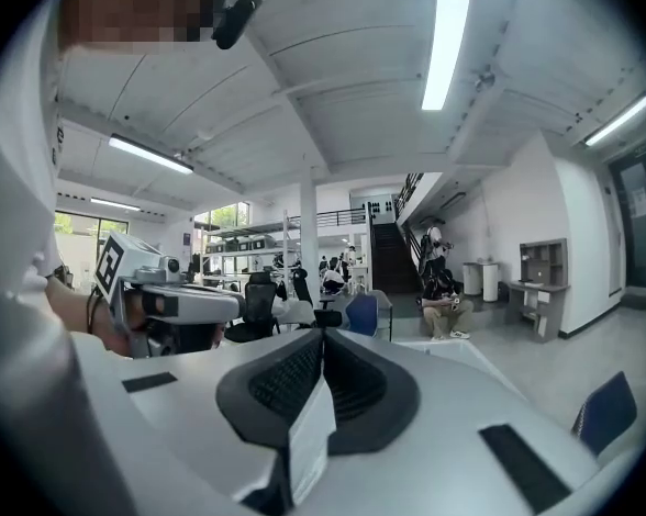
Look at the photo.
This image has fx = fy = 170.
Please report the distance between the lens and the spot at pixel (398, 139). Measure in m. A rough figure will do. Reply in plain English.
Its depth is about 1.9 metres.
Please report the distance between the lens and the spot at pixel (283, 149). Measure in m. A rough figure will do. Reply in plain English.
Its depth is about 2.2 metres.
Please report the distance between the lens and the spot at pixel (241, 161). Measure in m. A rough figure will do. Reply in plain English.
Its depth is about 2.3 metres.
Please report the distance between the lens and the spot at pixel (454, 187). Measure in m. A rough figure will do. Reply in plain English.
Its depth is about 3.2 metres.
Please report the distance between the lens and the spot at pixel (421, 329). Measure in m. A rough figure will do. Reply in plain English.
Its depth is about 2.3 metres.
